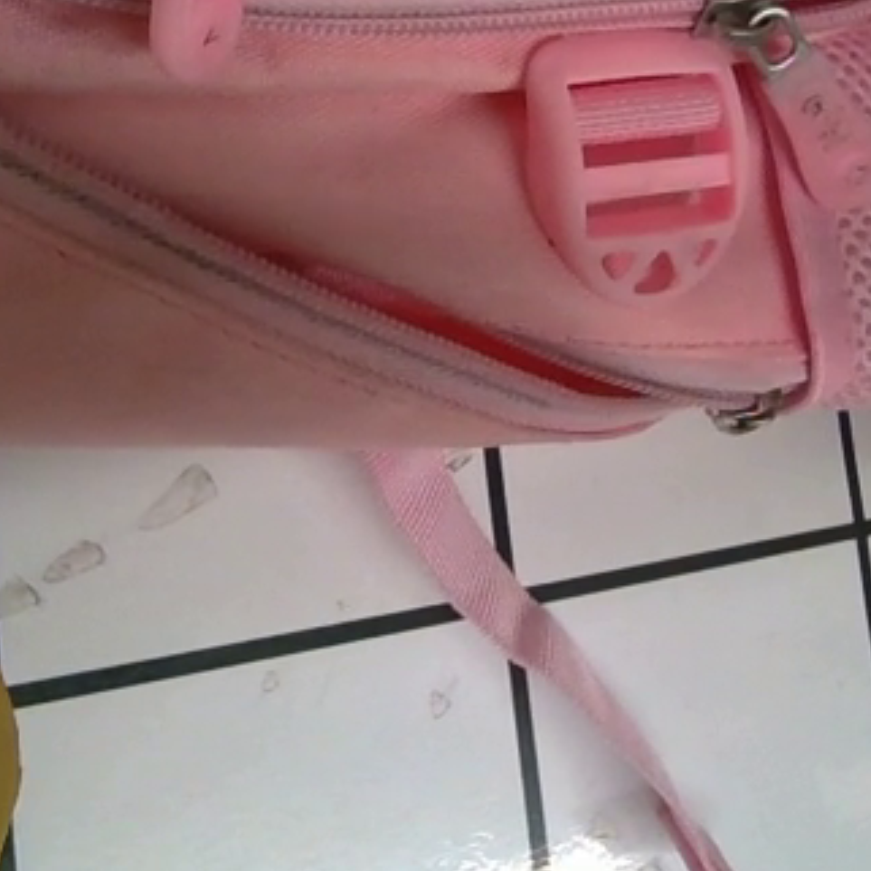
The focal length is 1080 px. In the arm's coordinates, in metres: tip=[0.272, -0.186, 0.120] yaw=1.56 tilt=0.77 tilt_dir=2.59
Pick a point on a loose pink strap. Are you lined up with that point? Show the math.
Loose pink strap: pixel (525, 633)
Where the gripper would land, going straight down: (168, 619)
Gap right in the image: about 0.073 m
Gap up in the image: about -0.005 m
Image right, in the arm's axes = (cos(yaw), sin(yaw)) = (cos(1.56), sin(1.56)) = (0.011, 1.000)
Image up, in the arm's axes = (-sin(yaw), cos(yaw)) = (-1.000, 0.011)
Move = gap right * image right + gap up * image up = 0.073 * (0.011, 1.000) + (-0.005) * (-1.000, 0.011) = (0.006, 0.073) m
New position = tip + move = (0.272, -0.186) + (0.006, 0.073) = (0.278, -0.113) m
Distance to move = sqrt(0.006^2 + 0.073^2) = 0.073 m
Lined up (within 0.02 m)? 0.073 >= 0.02, so no
